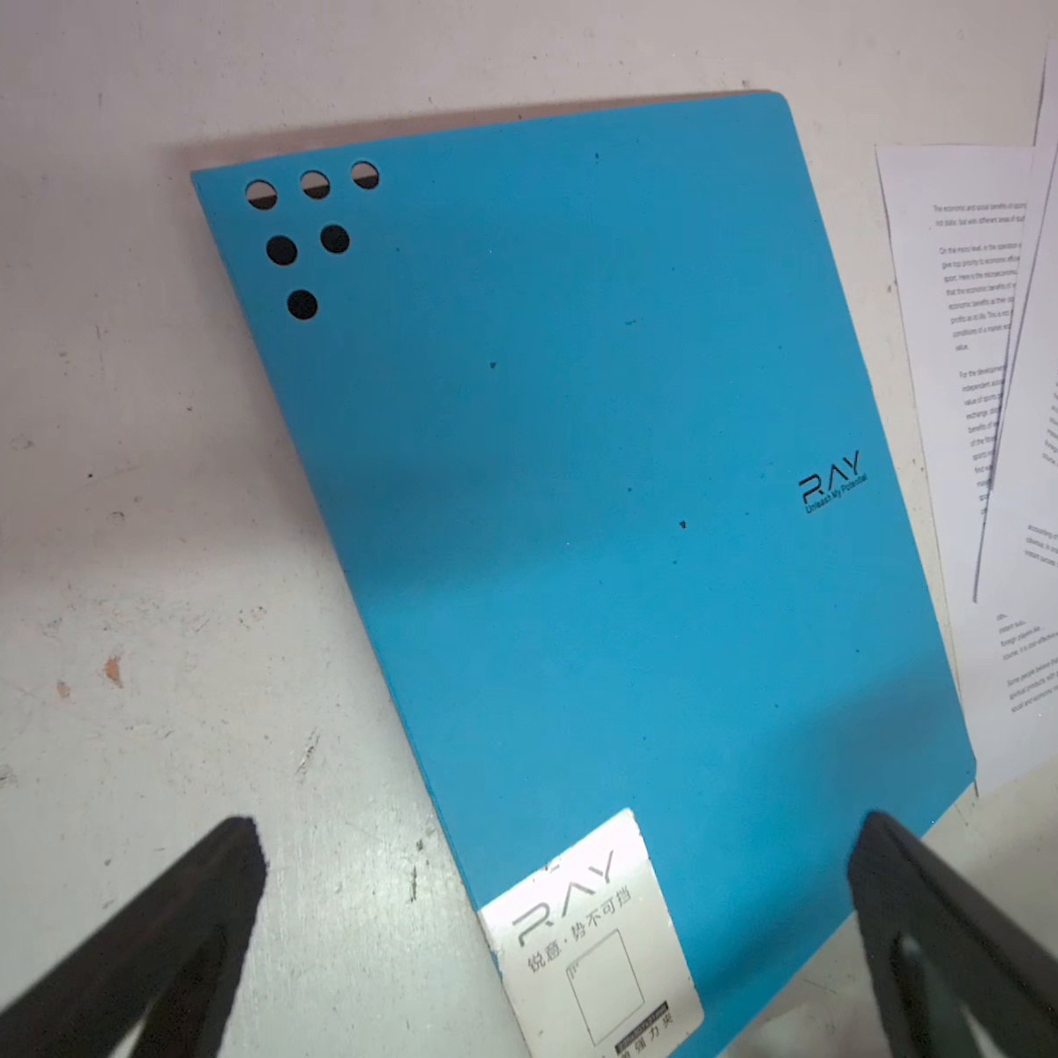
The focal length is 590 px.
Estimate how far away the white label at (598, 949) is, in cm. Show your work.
Physical span ≈ 6.0 cm
Endpoints: (503, 983), (672, 923)
Span in pixels = √((672 − 503)² + (983 − 923)²) = 179 px
Distance = focal length × physical span ÷ span in pixels = 590 × 6.0 ÷ 179 = 19.8 cm
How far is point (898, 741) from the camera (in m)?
0.25
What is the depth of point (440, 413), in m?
0.18
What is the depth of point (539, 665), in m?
0.19
